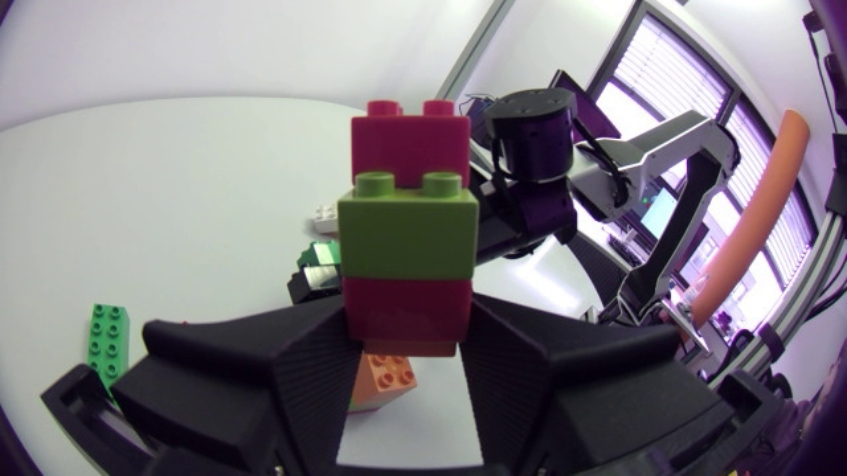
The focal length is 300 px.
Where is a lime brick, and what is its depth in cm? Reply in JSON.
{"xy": [406, 226], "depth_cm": 7.2}
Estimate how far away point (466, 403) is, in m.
0.256
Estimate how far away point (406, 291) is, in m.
0.077
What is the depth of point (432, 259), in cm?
7.4
